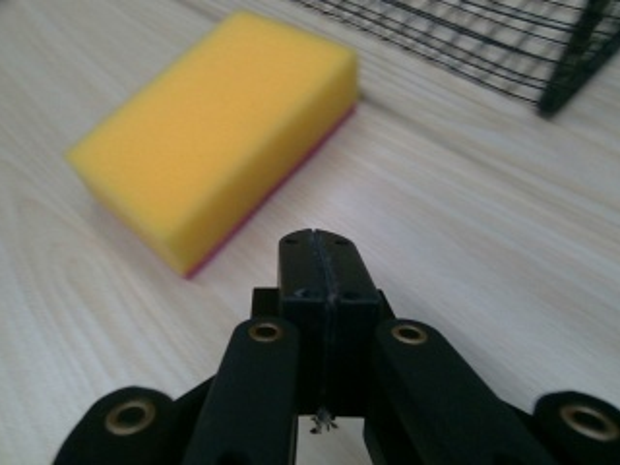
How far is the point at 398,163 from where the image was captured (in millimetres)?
178

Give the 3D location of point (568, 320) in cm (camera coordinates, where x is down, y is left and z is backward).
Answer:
(2.8, -8.1, -14.0)

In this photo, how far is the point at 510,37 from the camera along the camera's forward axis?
0.677ft

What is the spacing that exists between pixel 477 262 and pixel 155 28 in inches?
8.85

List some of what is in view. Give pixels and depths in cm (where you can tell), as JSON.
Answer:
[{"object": "sponge", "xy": [219, 136], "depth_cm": 15.6}, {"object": "basket", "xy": [558, 59]}]

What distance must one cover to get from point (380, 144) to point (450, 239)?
0.052 m

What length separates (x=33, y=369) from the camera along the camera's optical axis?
0.484 feet

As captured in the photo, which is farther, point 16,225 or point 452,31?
point 452,31

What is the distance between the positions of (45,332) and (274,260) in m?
0.094

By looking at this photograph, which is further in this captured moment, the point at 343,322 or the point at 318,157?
the point at 318,157

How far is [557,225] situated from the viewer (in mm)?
157

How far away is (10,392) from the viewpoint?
0.472 ft

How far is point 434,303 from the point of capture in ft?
0.482

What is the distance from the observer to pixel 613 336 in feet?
0.448

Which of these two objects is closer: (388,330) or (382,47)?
(388,330)

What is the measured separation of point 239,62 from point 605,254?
0.500ft

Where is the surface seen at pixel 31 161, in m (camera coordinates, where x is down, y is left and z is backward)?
(-0.036, 0.142, -0.202)

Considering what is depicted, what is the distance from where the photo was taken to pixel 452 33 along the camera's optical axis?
0.213 meters
